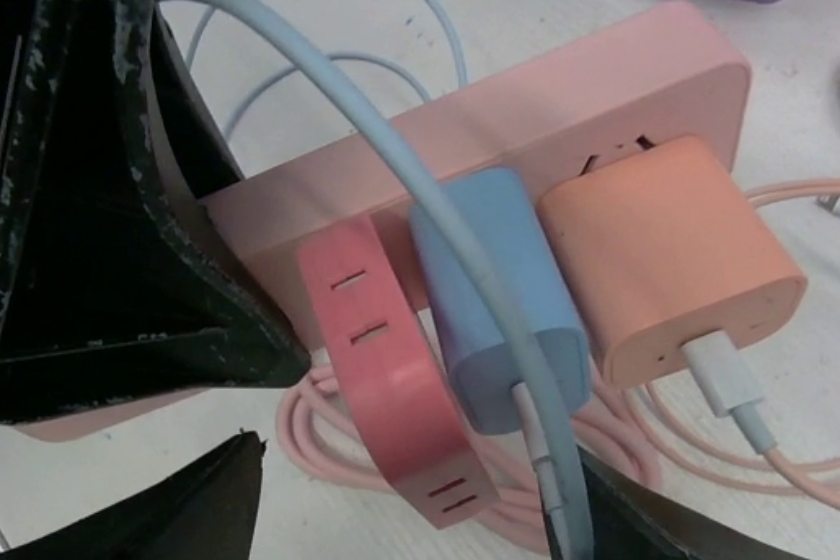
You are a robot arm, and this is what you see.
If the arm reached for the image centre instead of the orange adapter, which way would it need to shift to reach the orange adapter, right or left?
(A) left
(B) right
(B)
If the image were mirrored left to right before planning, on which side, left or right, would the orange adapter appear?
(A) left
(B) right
(A)
